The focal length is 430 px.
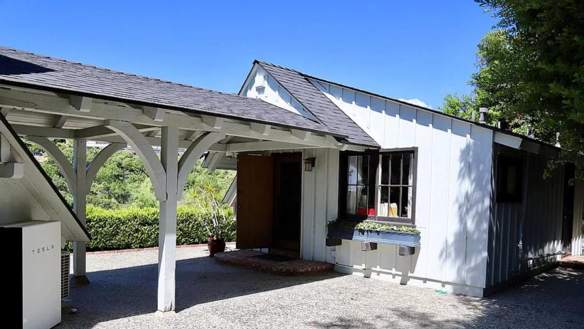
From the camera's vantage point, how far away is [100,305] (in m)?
5.52

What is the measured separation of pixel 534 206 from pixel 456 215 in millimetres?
2394

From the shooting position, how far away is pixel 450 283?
6.62 m

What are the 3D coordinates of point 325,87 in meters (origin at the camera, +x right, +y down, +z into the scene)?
(0.70, -1.57, 8.76)

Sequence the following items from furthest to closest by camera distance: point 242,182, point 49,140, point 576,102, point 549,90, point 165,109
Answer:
point 242,182 → point 49,140 → point 165,109 → point 549,90 → point 576,102

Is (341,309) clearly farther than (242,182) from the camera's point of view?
No

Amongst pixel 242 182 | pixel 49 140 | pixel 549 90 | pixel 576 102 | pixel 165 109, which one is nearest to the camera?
pixel 576 102

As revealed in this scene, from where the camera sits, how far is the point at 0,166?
3.75m

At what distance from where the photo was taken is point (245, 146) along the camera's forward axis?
28.9 feet

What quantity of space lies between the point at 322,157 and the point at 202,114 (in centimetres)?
361

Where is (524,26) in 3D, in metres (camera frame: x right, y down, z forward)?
(2.13, -1.26, 3.91)

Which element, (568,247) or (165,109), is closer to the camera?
(165,109)

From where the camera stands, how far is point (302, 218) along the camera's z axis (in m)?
8.45

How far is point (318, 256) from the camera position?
8211 millimetres

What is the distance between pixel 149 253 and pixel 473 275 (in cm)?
706

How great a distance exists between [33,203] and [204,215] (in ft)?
22.6

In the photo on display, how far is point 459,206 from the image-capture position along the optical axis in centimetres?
652

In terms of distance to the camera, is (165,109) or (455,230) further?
(455,230)

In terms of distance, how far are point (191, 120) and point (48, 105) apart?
161cm

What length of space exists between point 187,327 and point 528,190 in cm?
631

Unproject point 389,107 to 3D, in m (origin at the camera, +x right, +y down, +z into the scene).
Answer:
(1.71, -1.00, 7.47)

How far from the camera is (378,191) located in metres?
7.44

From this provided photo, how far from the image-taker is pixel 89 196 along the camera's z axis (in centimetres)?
1697
